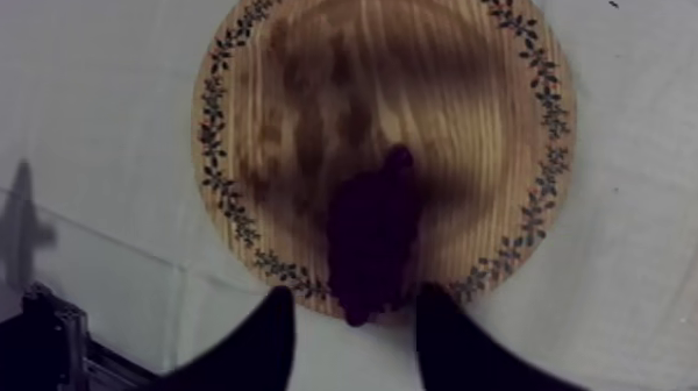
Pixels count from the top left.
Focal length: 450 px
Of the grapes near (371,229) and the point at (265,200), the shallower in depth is the grapes near (371,229).
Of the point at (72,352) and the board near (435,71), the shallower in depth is the board near (435,71).
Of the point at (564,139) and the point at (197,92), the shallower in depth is the point at (564,139).
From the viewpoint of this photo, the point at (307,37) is 14 inches away.
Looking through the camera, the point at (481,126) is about 13 inches away.
